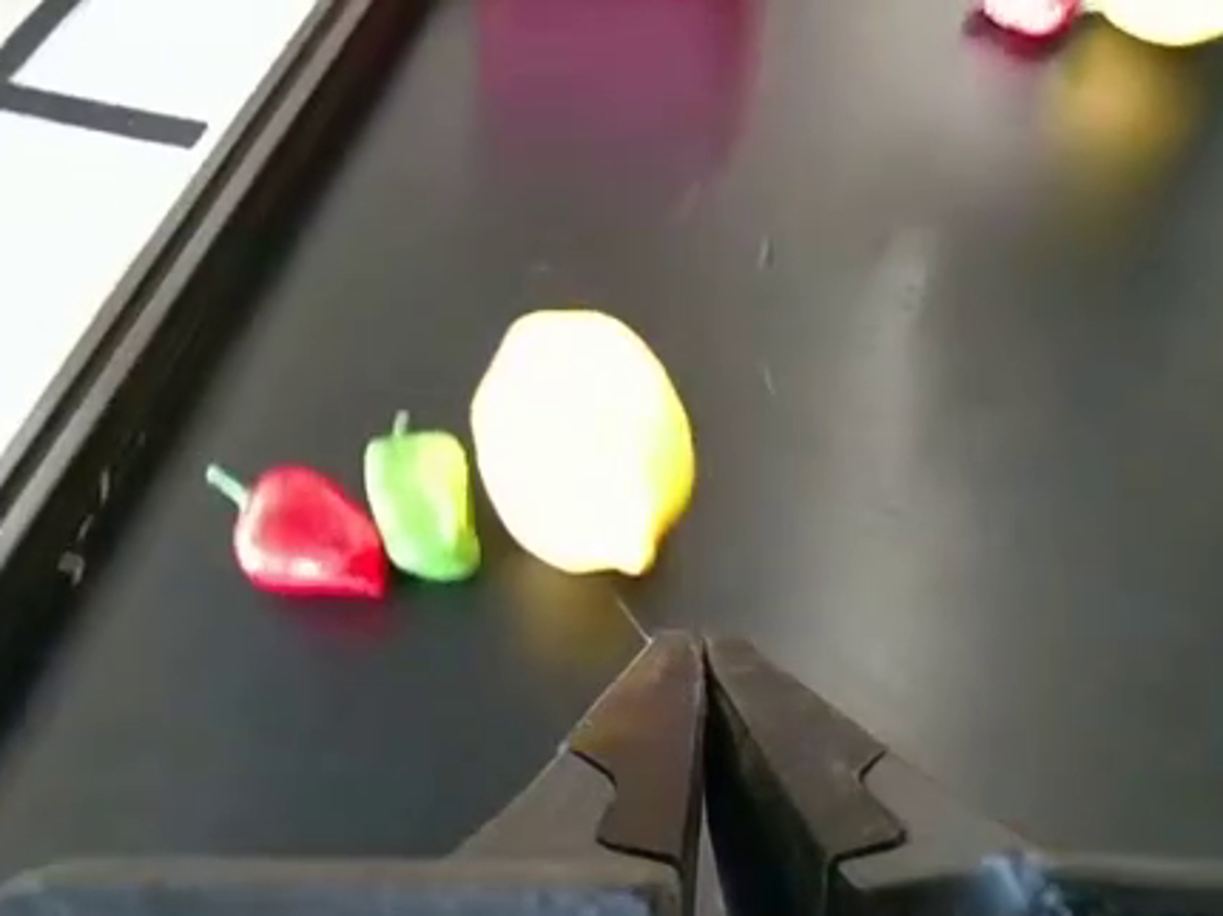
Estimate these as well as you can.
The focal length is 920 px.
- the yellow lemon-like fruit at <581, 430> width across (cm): 5.0
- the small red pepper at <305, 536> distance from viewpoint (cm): 22.1
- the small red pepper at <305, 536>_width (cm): 3.4
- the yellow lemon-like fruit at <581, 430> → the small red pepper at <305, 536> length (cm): 7.3
